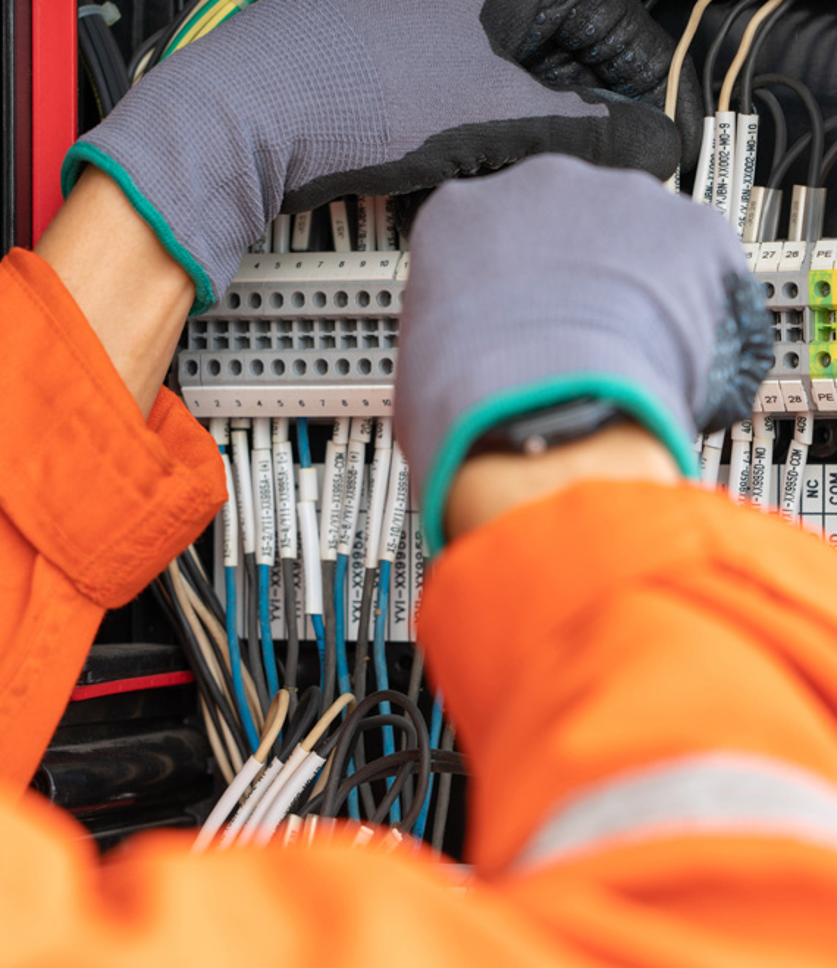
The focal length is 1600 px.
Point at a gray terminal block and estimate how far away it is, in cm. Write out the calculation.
Location: (298, 338)
Edges: (181, 382), (401, 294)
Span in the image = sqrt((401 - 181)**2 + (382 - 294)**2) = 237 px
True span ~ 6.6 cm
Depth = focal length * true span / span in the image = 1600 * 6.6 / 237 = 44.6 cm
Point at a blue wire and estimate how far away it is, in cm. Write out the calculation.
Location: (383, 670)
Edges: (381, 564), (392, 823)
Span in the image = sqrt((392 - 381)**2 + (823 - 564)**2) = 259 px
True span ~ 7.3 cm
Depth = focal length * true span / span in the image = 1600 * 7.3 / 259 = 45.1 cm
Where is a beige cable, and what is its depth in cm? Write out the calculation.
Location: (206, 655)
Edges: (174, 561), (240, 768)
Span in the image = sqrt((240 - 174)**2 + (768 - 561)**2) = 217 px
True span ~ 6.2 cm
Depth = focal length * true span / span in the image = 1600 * 6.2 / 217 = 45.7 cm
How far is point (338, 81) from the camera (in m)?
0.40
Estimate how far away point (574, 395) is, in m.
0.26
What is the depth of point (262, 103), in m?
0.39
